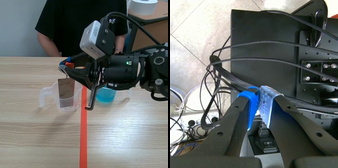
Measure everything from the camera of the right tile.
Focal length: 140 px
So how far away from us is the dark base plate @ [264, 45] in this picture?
Approximately 322 millimetres.
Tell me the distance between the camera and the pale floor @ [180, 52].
Approximately 734 millimetres.
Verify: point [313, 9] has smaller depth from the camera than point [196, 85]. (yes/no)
Yes.
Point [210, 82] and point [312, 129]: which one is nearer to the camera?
Point [312, 129].
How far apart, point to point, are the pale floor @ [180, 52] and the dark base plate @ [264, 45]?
Approximately 598 millimetres.
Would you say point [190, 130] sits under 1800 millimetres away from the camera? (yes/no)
Yes.
